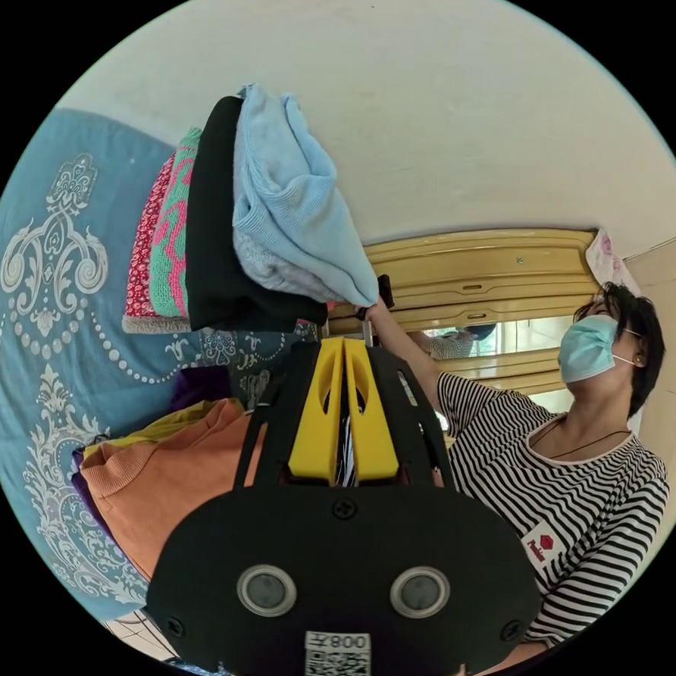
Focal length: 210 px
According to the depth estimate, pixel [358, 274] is 40.2 cm from the camera.
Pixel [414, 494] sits 4.7 cm from the camera.
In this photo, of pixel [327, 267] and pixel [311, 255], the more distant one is pixel [327, 267].
